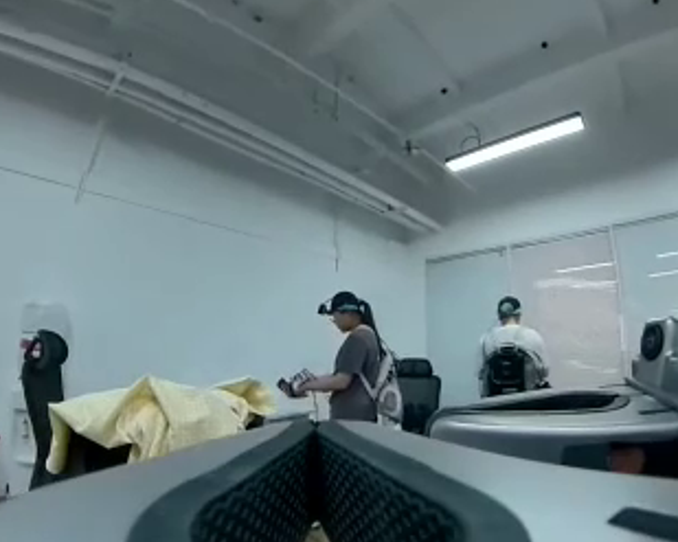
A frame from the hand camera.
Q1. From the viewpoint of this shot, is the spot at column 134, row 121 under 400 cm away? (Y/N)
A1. Y.

